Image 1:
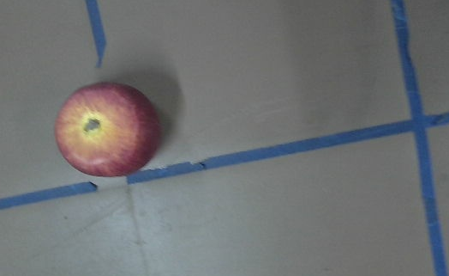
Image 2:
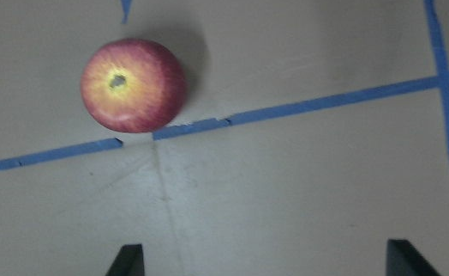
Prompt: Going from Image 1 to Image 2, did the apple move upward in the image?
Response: Yes

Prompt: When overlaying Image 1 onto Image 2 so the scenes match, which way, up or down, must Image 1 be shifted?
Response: Up

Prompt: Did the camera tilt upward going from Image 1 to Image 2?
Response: No

